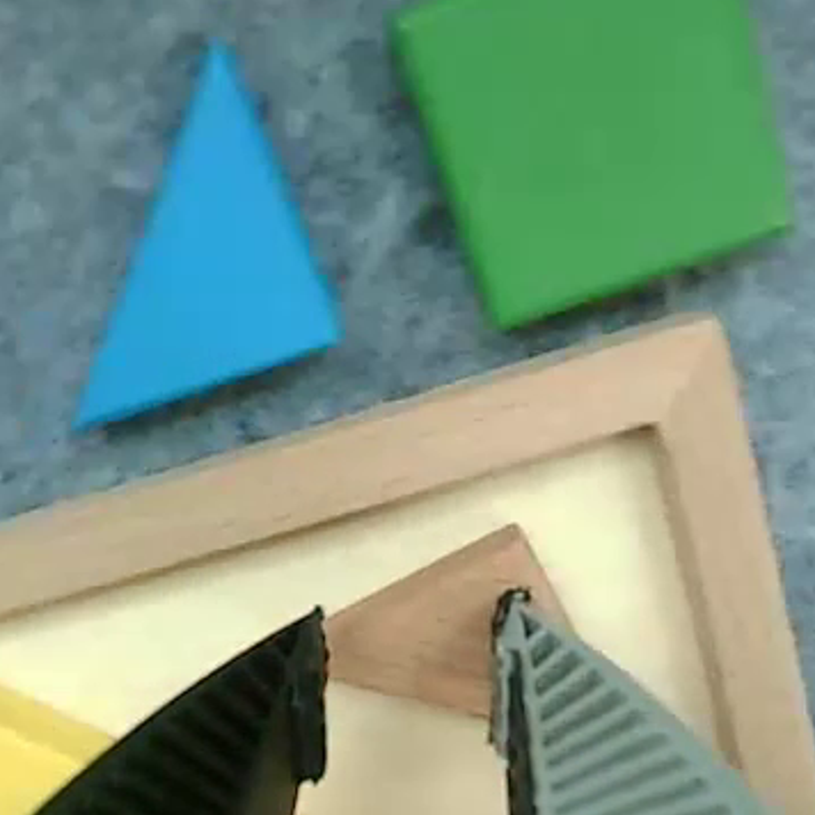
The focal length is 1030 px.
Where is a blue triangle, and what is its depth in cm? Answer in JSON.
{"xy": [211, 259], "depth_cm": 11.5}
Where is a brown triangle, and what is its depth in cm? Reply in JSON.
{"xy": [445, 646], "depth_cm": 13.2}
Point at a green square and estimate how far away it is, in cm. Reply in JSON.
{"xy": [591, 122], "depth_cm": 10.9}
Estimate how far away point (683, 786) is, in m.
0.093
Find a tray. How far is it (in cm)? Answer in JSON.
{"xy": [246, 488], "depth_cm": 12.3}
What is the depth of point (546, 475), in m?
0.128
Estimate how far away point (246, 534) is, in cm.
12.5
